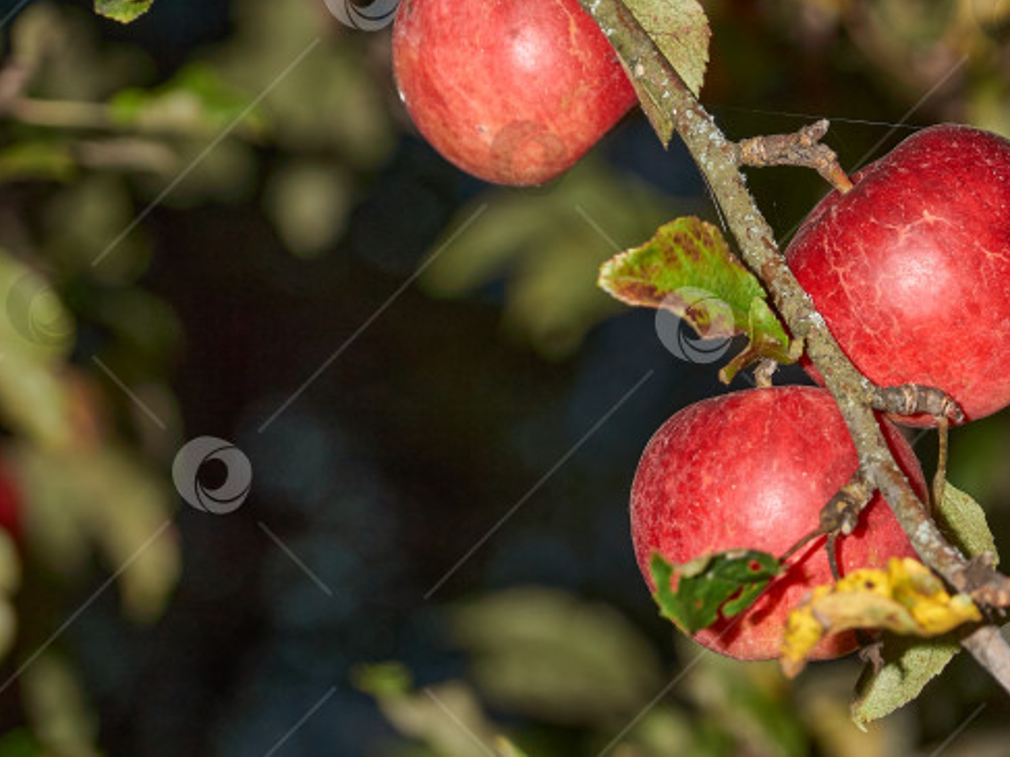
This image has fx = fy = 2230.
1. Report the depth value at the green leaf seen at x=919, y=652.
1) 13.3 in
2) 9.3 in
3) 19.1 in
3)
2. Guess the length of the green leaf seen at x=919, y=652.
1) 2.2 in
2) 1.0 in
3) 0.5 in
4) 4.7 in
1)
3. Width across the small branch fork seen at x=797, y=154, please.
0.3 in
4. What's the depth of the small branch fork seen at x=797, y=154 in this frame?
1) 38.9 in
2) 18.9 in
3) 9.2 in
2)
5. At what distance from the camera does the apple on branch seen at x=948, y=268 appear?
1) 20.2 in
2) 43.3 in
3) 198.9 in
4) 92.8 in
1)
